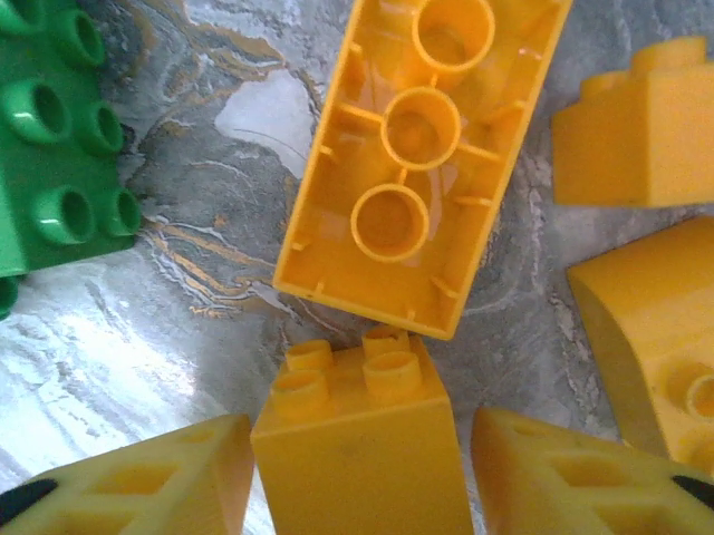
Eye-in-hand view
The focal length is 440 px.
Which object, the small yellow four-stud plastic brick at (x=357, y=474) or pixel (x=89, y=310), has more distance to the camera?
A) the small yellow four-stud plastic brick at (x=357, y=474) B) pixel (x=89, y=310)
B)

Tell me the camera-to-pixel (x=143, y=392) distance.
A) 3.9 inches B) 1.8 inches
A)

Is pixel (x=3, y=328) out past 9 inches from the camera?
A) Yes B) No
B)

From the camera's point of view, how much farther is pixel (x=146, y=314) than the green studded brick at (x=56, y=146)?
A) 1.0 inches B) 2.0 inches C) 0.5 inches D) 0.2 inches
A)

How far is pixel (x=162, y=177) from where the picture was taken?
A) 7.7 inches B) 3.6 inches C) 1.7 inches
B)

